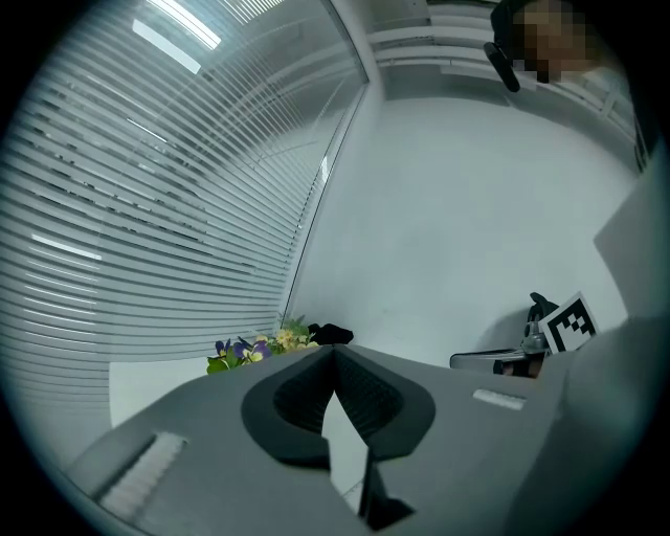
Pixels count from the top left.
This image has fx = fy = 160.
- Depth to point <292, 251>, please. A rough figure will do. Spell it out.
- fifty-seven centimetres
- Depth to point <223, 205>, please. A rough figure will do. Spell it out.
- thirty-two centimetres
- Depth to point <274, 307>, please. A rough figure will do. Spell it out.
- fifty-five centimetres
